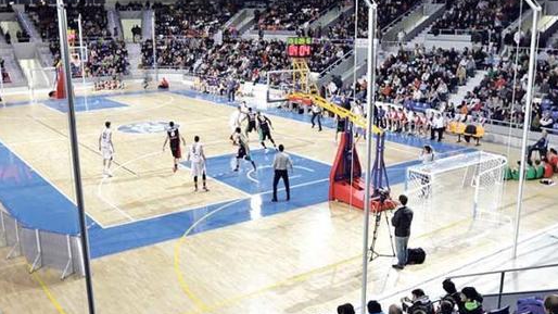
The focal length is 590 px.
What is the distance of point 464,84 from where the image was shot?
28.6m

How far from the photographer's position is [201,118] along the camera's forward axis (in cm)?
3119

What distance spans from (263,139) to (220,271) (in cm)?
1086

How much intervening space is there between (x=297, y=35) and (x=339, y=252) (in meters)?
31.1

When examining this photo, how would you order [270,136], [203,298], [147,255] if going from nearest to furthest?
1. [203,298]
2. [147,255]
3. [270,136]

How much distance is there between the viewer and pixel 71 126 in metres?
6.94

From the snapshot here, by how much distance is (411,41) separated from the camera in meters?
35.4

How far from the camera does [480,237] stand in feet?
44.7

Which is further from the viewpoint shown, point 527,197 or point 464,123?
point 464,123

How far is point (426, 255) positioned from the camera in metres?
12.7

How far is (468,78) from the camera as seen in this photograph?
28.9 m

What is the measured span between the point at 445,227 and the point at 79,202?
9864 mm

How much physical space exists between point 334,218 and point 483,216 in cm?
388

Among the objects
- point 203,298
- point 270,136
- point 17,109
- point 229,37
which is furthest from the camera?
point 229,37

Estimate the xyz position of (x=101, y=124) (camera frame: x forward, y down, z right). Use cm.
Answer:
(2986, -159, -870)

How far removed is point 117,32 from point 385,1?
26.3 metres

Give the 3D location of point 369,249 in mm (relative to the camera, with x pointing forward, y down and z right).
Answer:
(12951, 2042, 2009)

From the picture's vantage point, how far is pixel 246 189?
59.9 feet

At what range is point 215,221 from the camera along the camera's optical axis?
1544cm

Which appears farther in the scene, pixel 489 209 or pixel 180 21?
pixel 180 21

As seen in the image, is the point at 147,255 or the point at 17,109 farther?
the point at 17,109

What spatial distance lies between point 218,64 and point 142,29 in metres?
14.8

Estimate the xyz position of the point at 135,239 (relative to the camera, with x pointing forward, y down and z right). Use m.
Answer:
(14.33, 1.97, -3.41)
